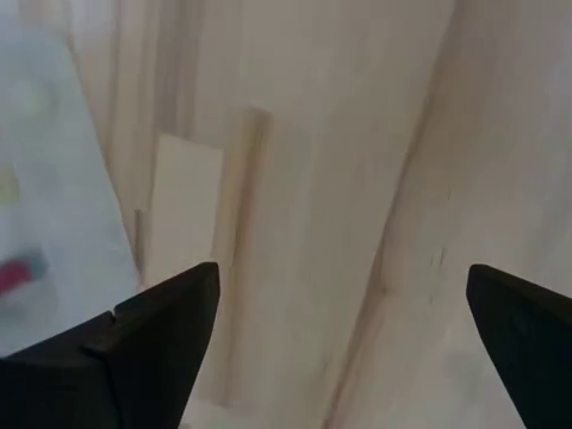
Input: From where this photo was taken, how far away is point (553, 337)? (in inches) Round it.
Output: 3 in
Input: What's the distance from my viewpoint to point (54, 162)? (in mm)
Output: 249 mm
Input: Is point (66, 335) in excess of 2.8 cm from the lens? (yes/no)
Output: yes
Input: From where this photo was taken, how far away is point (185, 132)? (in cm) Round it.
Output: 22 cm
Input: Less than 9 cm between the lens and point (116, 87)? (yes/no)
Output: no
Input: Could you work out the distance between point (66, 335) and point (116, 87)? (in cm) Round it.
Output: 19 cm
